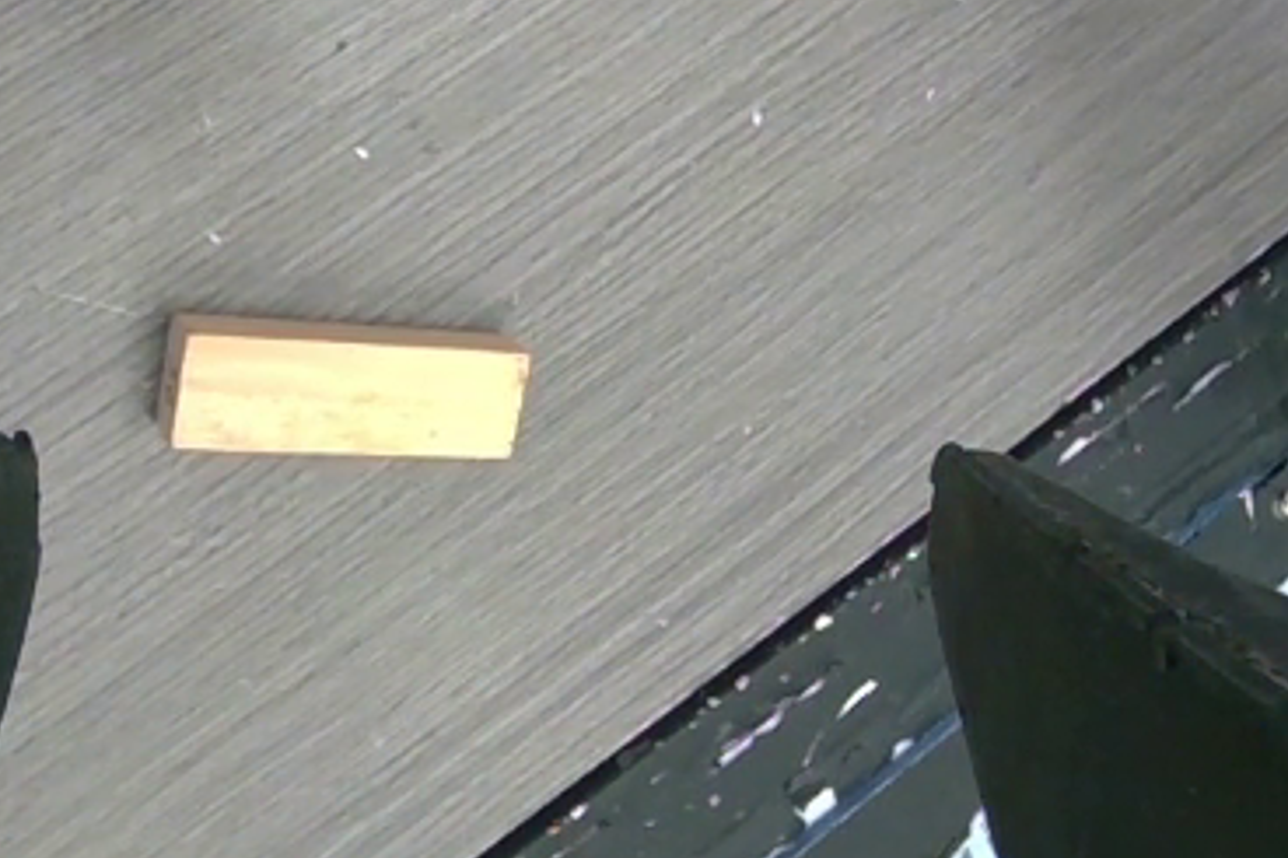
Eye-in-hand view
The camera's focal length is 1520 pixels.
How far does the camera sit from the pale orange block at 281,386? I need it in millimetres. 302
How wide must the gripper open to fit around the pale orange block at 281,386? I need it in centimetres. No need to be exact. 3
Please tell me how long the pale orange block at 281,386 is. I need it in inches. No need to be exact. 3
